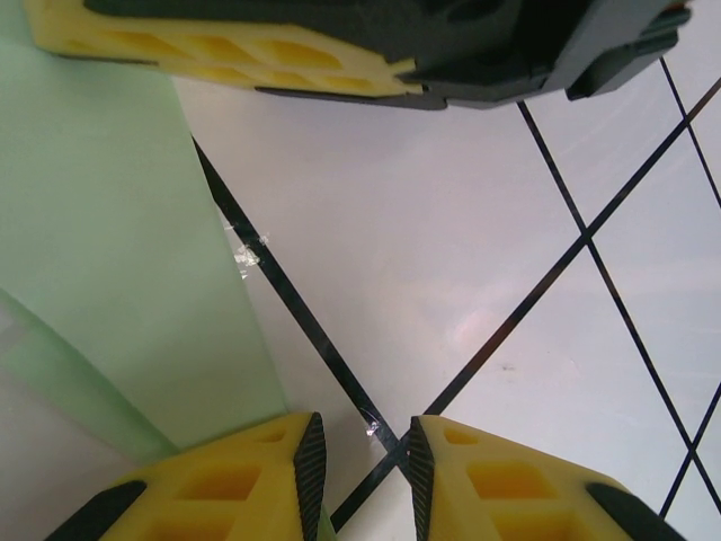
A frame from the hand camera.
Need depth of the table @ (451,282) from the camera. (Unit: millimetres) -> Close to 120 mm.
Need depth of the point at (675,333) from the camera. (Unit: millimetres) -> Close to 177 mm.
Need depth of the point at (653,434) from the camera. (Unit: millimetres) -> Close to 162 mm.
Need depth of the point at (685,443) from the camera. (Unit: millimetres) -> Close to 173 mm.
